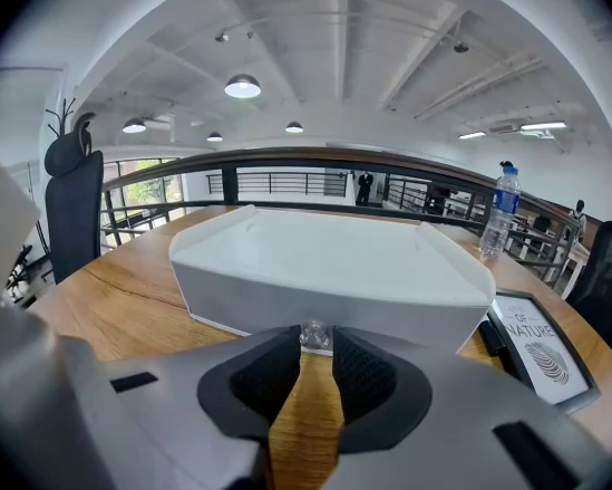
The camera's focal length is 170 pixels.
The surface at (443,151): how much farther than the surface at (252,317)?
about 4.23 m

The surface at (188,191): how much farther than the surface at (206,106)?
about 1.67 m

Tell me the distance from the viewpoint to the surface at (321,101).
about 4.34 m

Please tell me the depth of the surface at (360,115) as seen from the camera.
about 4.40 m

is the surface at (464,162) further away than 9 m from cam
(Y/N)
N

